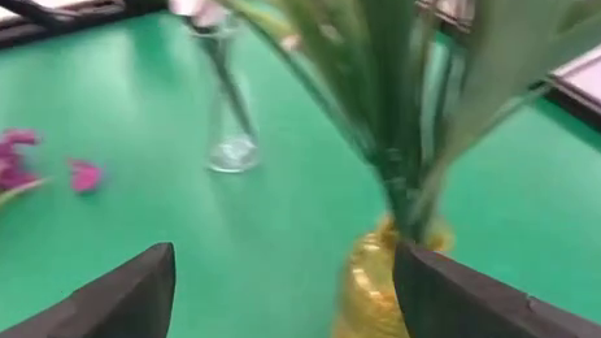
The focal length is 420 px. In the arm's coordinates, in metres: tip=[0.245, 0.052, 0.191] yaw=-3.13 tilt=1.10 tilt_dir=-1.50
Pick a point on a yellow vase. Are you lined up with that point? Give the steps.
Yellow vase: at (387, 311)
Where the gripper would land if lowered vertically: below the picture
Error right in the picture ≈ 0.048 m
Error up in the picture ≈ 0.042 m
Picture right, in the arm's axes = (cos(yaw), sin(yaw)) = (cos(-3.13), sin(-3.13)) = (-1.000, -0.012)
Picture up, in the arm's axes = (-sin(yaw), cos(yaw)) = (0.012, -1.000)
Move = error right * picture right + error up * picture up = 0.048 * (-1.000, -0.012) + 0.042 * (0.012, -1.000) = (-0.047, -0.043) m
New position = tip + move = (0.245, 0.052) + (-0.047, -0.043) = (0.198, 0.009) m
Distance to move = sqrt((-0.047)^2 + (-0.043)^2) = 0.064 m
Lined up (within 0.02 m)? 0.064 >= 0.02, so no
